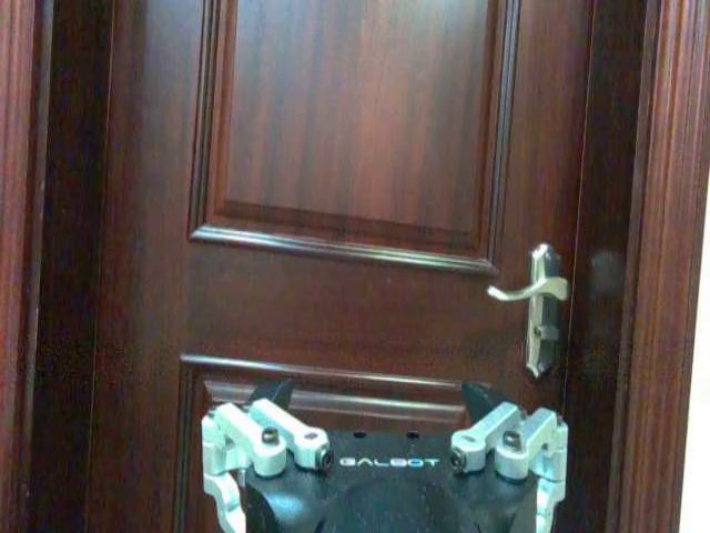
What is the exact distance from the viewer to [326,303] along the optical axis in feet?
1.643

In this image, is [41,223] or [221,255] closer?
[41,223]

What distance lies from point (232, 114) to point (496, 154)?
0.376 metres

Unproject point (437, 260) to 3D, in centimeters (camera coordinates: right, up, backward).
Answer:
(11.1, 1.0, -51.2)

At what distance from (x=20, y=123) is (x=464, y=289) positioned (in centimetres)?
54.2

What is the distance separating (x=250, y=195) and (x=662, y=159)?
0.516 meters

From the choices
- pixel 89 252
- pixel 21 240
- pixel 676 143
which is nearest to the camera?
pixel 21 240

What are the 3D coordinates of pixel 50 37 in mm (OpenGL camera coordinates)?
(-334, 188, -383)

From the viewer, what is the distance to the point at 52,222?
397mm

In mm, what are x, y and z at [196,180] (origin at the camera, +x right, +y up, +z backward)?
(-223, 91, -487)

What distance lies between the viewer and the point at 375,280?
0.506m

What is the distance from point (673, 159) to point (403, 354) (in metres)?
0.372

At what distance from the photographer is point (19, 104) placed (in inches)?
14.59

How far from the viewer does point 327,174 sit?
50.0 centimetres

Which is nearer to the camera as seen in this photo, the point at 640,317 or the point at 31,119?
the point at 31,119

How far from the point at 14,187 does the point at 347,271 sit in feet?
1.226

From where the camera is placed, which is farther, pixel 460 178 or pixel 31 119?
pixel 460 178

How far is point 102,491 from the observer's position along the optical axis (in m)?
0.483

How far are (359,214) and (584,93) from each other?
35.9 centimetres

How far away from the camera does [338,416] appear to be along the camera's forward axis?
50.3 centimetres

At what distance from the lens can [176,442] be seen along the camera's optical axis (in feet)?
1.605

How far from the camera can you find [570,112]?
0.524 metres

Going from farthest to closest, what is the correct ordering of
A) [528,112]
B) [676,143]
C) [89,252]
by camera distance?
[528,112]
[89,252]
[676,143]
